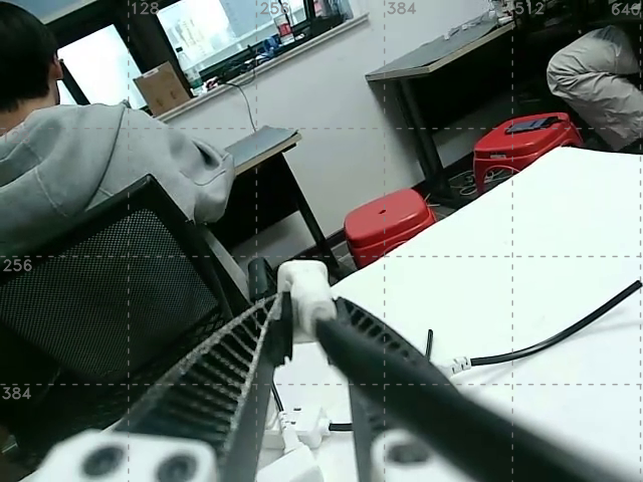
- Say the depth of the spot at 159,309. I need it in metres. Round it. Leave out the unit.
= 0.68
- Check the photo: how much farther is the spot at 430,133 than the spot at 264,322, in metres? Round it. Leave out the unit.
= 1.40
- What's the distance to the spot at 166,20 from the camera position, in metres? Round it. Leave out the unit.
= 1.53
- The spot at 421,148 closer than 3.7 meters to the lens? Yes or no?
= yes
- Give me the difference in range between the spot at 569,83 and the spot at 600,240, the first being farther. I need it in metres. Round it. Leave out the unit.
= 0.76
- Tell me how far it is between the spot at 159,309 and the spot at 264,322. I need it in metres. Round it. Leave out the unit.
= 0.61
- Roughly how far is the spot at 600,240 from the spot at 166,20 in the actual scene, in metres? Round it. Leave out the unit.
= 1.54
